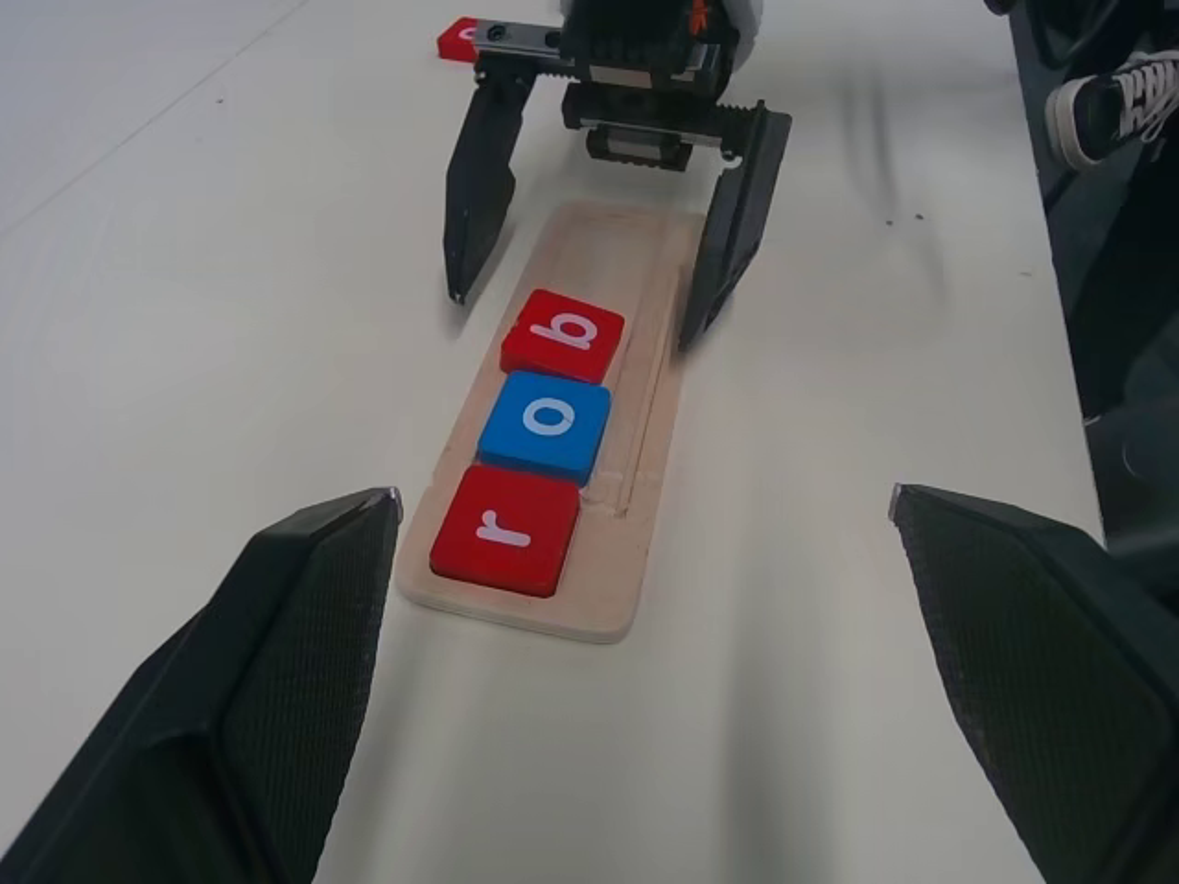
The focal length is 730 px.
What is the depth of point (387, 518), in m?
0.10
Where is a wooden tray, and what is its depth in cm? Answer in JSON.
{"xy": [616, 258], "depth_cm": 25.3}
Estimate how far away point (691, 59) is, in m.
0.21
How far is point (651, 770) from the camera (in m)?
0.15
